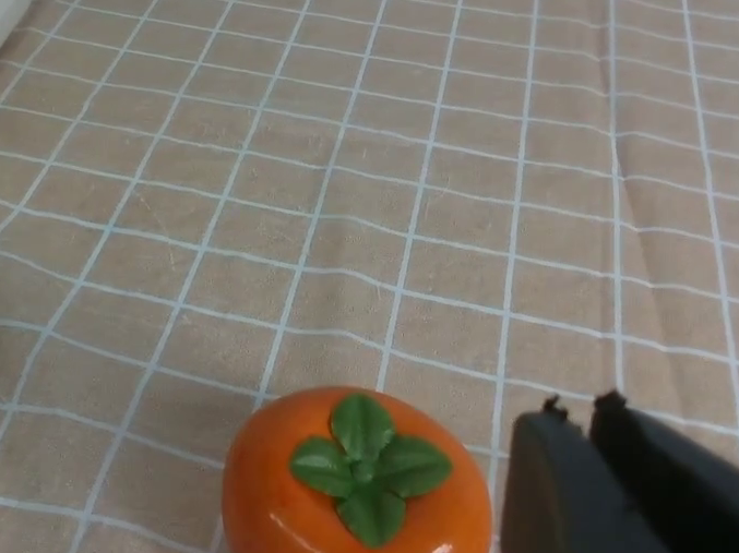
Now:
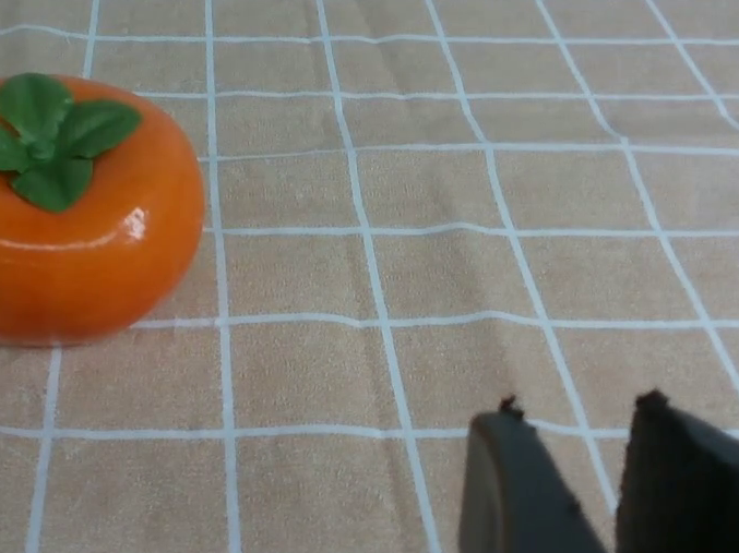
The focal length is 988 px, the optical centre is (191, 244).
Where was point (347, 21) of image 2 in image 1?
[642, 320]
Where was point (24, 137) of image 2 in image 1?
[349, 455]
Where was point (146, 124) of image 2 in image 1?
[454, 475]
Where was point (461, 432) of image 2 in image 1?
out of view
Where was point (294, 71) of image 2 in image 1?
[581, 369]
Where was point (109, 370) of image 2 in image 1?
out of view
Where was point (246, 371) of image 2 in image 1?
out of view
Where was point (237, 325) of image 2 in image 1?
out of view
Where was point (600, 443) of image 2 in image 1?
out of view
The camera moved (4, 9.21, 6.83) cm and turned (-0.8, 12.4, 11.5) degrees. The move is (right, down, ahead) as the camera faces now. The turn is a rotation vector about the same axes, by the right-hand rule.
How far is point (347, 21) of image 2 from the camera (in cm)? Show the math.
Same point in image 1: (642, 320)
Lens distortion: small
Without the rotation = (642, 320) rotated by (0.8, -12.4, -11.5) degrees = (409, 237)
Shift in y = 237 − 21 = 216 px
Pixels from centre = 237 − 244 = -7 px
Depth = (focal length × move down − pixels from centre × move ahead) / shift = (988 × 9.21 − (-7) × 6.83) / 216 = (9099.48 − (-47.81)) / 216 = 9147.29 / 216 = 42.3 cm
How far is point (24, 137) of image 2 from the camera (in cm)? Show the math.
Same point in image 1: (349, 455)
Lens distortion: small
Without the rotation = (349, 455) rotated by (0.8, -12.4, -11.5) degrees = (172, 424)
Shift in y = 424 − 137 = 287 px
Pixels from centre = 424 − 244 = 180 px
Depth = (focal length × move down − pixels from centre × move ahead) / shift = (988 × 9.21 − 180 × 6.83) / 287 = (9099.48 − 1229.4) / 287 = 7870.08 / 287 = 27.4 cm
